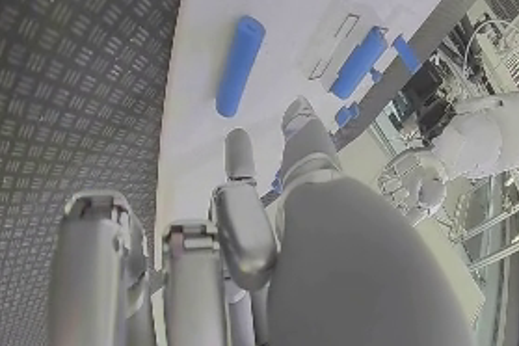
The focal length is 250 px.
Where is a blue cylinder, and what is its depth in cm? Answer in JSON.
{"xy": [239, 64], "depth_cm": 12.0}
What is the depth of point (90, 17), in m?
0.063
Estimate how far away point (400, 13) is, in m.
0.243
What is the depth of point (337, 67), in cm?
21.0
